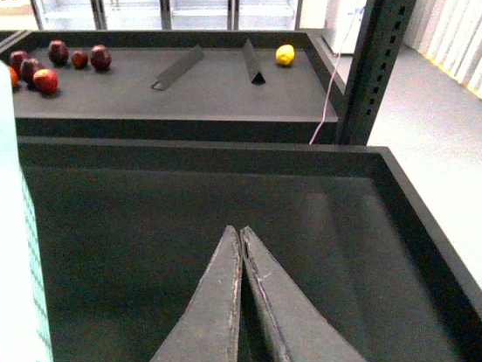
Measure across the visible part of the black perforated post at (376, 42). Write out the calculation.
Actual span: about 7.5 cm
Edge pixels: (359, 36), (398, 50)
Span in pixels = sqrt((398 - 359)^2 + (50 - 36)^2) = 41 px
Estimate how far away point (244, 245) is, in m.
0.088
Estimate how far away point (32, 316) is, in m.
0.185
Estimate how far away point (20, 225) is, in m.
0.208
